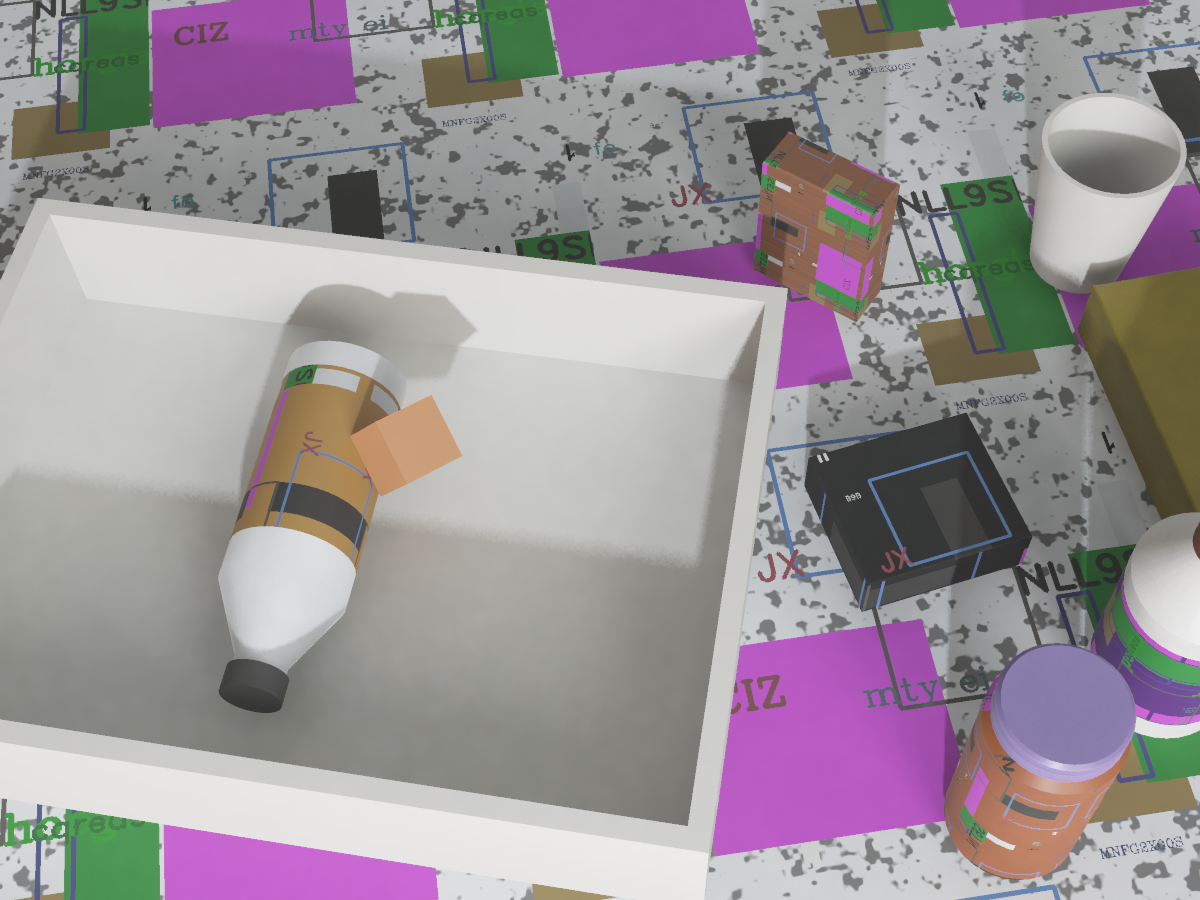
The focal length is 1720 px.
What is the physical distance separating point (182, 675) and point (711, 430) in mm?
298

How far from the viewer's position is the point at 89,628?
0.854m

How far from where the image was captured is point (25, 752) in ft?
2.458

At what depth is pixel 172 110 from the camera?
1049mm

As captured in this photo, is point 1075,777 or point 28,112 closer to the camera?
point 1075,777

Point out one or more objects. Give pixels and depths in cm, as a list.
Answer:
- bottle (302, 517): 81.4 cm
- jar (1039, 760): 67.4 cm

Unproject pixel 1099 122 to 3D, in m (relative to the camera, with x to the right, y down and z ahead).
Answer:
(0.270, -0.177, 0.927)

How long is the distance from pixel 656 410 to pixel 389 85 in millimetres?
294

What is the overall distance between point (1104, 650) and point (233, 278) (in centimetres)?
48.8

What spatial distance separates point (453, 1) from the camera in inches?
43.16

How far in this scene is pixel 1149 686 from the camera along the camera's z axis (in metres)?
0.779

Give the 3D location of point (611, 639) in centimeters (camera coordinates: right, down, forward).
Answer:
(0.6, 9.3, 84.5)

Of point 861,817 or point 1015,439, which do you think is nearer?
point 861,817

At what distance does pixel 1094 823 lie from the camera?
79.2 cm

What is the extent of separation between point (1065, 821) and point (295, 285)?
48.0 centimetres

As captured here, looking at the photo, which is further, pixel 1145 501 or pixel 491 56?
pixel 491 56

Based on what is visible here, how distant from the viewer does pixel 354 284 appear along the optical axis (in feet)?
2.995

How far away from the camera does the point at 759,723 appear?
2.698 feet
